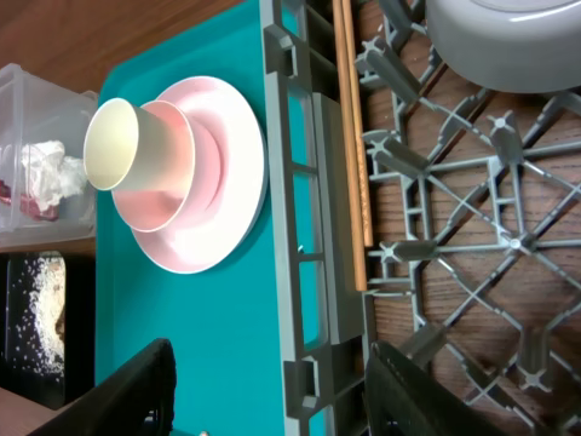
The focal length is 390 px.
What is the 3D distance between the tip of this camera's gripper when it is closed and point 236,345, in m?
0.272

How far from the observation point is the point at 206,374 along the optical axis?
0.368 metres

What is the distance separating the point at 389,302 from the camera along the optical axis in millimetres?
281

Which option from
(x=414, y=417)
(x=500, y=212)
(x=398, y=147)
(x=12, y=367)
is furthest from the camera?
(x=12, y=367)

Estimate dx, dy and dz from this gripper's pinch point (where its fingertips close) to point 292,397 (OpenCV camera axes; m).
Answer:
(0.006, 0.061, 0.115)

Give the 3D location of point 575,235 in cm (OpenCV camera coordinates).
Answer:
(15.6, 1.0, 22.3)

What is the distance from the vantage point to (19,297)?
0.576 metres

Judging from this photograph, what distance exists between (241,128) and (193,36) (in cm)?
12.4

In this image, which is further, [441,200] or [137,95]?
[137,95]

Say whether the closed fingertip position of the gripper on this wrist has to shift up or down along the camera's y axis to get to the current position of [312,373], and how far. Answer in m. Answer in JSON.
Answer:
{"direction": "down", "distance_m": 0.054}

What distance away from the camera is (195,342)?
1.243 feet

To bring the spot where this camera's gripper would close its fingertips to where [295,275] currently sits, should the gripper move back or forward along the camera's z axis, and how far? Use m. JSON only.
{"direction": "forward", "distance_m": 0.119}

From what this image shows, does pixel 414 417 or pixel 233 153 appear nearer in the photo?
pixel 414 417

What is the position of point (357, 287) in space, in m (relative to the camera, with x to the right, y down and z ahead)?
(0.044, 0.046, 0.262)

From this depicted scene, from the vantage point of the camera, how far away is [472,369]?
0.233m

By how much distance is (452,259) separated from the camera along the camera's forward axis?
25.7cm

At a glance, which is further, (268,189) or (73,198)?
(73,198)

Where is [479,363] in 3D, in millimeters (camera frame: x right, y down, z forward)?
(117, 91, 250)

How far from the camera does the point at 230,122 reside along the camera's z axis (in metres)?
0.361

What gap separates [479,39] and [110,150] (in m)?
0.303

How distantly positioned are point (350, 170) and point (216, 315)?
7.53 inches

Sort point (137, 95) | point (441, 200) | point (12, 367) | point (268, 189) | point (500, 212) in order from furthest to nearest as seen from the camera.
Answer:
point (12, 367), point (137, 95), point (268, 189), point (441, 200), point (500, 212)

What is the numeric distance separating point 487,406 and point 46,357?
1.782 ft

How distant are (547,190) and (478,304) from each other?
0.256 ft

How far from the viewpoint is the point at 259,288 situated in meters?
0.342

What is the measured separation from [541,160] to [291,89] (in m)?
0.153

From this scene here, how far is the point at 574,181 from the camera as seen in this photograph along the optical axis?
225mm
